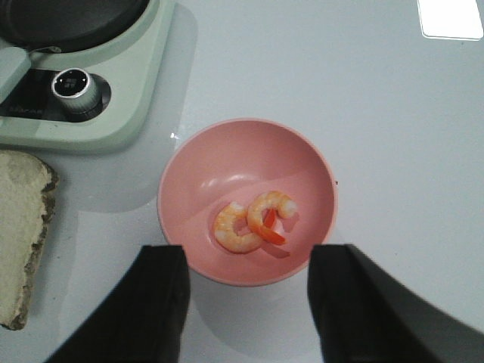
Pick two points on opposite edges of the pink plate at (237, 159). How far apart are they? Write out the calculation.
Physical size ≈ 13.4 cm
Opposite edges: (194, 269), (298, 134)
Size in pixels = √((298 − 194)² + (269 − 134)²) = 170 px
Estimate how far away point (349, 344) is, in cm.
7.6
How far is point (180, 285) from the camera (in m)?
0.10
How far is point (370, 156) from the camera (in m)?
0.36
